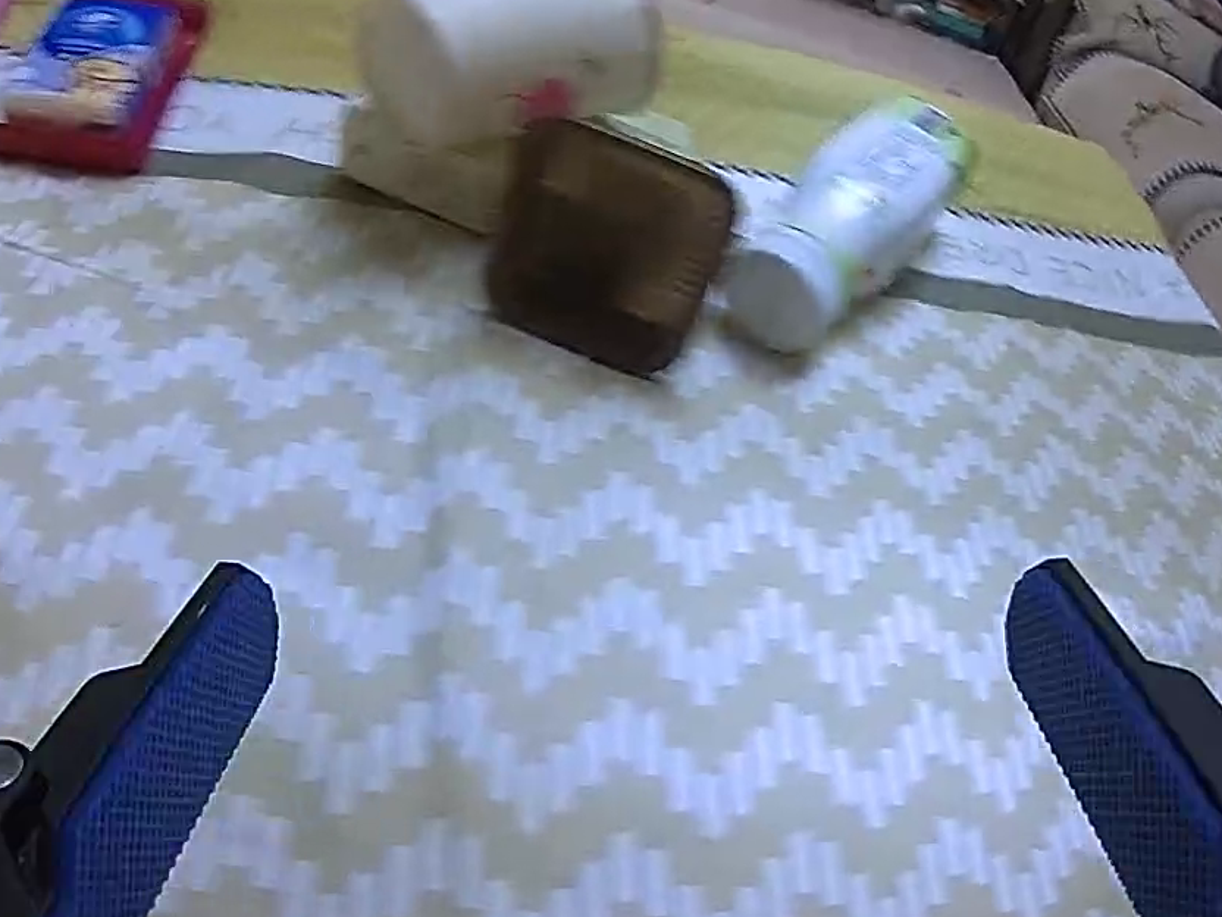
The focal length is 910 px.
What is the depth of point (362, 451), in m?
0.241
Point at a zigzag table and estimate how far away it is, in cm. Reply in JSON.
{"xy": [492, 537], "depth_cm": 23.2}
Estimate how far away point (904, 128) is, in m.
0.363
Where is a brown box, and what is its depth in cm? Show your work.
Position in the image: (610, 265)
Edge pixels: (559, 346), (652, 130)
Size in pixels = sqrt((652 - 559)**2 + (346 - 130)**2) = 235 px
Real size ~ 7.5 cm
Depth = focal length * real size / size in pixels = 910 * 7.5 / 235 = 29.0 cm
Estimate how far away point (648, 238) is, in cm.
27.3
